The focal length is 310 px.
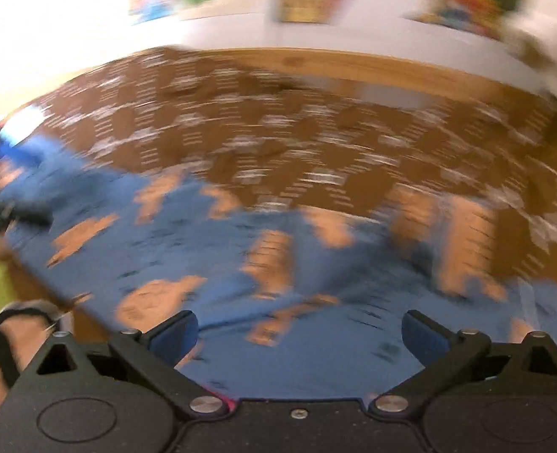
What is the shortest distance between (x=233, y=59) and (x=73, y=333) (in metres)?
0.62

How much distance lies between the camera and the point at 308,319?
0.711 feet

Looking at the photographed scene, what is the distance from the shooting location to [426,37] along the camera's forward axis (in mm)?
488

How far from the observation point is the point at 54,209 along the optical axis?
343mm

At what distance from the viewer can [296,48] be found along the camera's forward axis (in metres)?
0.56

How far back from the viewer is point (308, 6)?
1.842ft

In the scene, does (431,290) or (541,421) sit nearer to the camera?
(541,421)

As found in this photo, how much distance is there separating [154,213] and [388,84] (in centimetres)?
45.3

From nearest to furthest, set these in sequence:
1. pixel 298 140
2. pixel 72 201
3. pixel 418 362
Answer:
pixel 418 362 → pixel 72 201 → pixel 298 140

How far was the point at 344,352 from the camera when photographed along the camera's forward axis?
0.19 metres

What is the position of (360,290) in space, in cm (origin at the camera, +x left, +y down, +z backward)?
(-6.4, 5.0, -23.8)

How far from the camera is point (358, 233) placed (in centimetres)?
23.6

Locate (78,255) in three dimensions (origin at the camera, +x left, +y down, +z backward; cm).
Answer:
(22.2, 3.0, -29.8)

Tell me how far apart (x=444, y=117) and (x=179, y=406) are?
1.650 feet

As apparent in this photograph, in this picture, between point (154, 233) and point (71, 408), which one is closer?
point (71, 408)

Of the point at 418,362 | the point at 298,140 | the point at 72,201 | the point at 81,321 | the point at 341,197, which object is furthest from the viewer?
the point at 298,140

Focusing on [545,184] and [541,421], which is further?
[545,184]

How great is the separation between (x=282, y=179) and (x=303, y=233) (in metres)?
0.13

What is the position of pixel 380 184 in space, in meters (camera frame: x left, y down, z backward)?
(-0.110, -0.046, -0.329)

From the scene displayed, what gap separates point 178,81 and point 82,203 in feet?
0.99

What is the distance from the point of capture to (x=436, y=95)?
47.7 centimetres

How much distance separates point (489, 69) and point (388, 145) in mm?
303

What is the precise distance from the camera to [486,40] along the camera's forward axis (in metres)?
0.43
